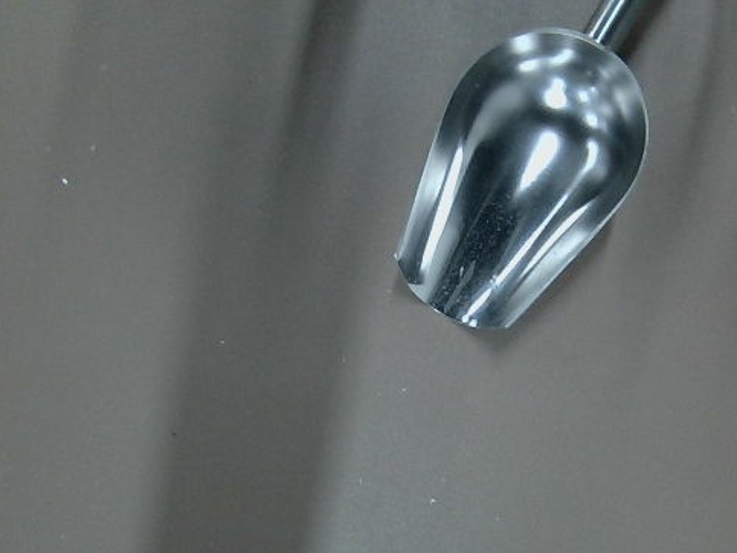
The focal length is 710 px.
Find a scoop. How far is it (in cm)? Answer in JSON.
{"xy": [530, 179], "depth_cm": 34.1}
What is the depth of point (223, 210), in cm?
37.5
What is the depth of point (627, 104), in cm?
33.8
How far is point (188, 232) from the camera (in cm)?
37.7
